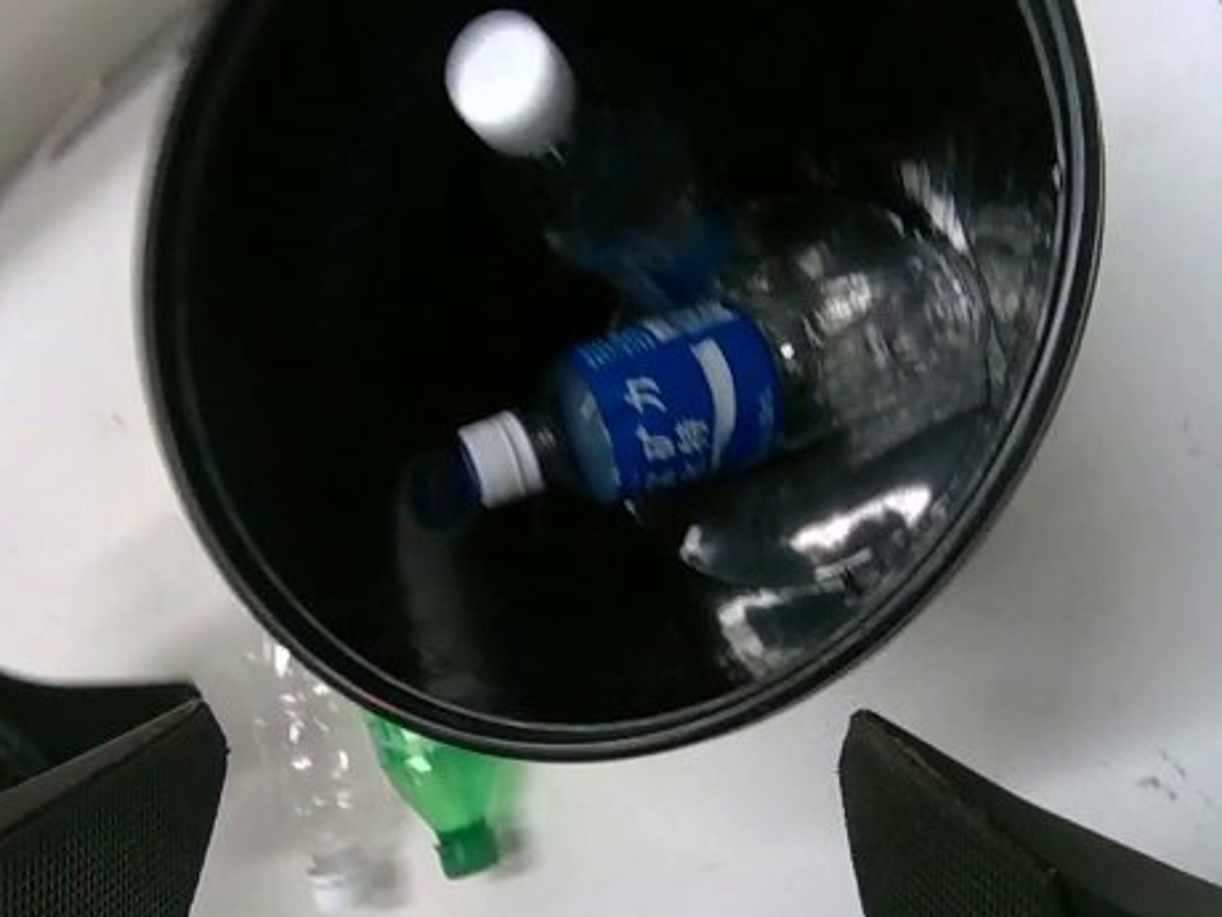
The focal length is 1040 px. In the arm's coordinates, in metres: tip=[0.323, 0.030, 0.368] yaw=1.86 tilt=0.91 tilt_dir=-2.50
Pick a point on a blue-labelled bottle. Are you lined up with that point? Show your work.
Blue-labelled bottle: pixel (609, 168)
Going straight down, the gripper lands at: (874, 611)
Error right in the image ≈ -0.058 m
Error up in the image ≈ 0.145 m
Image right, in the arm's axes = (cos(yaw), sin(yaw)) = (cos(1.86), sin(1.86)) = (-0.285, 0.958)
Image up, in the arm's axes = (-sin(yaw), cos(yaw)) = (-0.958, -0.285)
Move = error right * image right + error up * image up = -0.058 * (-0.285, 0.958) + 0.145 * (-0.958, -0.285) = (-0.122, -0.097) m
Goal = tip + move = (0.323, 0.030) + (-0.122, -0.097) = (0.201, -0.067) m
Distance to move = sqrt((-0.122)^2 + (-0.097)^2) = 0.156 m
Lined up (within 0.02 m)? 0.156 >= 0.02, so no
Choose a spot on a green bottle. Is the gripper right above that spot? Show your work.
Green bottle: pixel (455, 788)
Going straight down, the gripper lands at: (874, 611)
Error right in the image ≈ -0.194 m
Error up in the image ≈ -0.091 m
Image right, in the arm's axes = (cos(yaw), sin(yaw)) = (cos(1.86), sin(1.86)) = (-0.285, 0.958)
Image up, in the arm's axes = (-sin(yaw), cos(yaw)) = (-0.958, -0.285)
Move = error right * image right + error up * image up = -0.194 * (-0.285, 0.958) + (-0.091) * (-0.958, -0.285) = (0.142, -0.160) m
Goal = tip + move = (0.323, 0.030) + (0.142, -0.160) = (0.465, -0.130) m
Distance to move = sqrt(0.142^2 + (-0.160)^2) = 0.214 m
Lined up (within 0.02 m)? 0.214 >= 0.02, so no
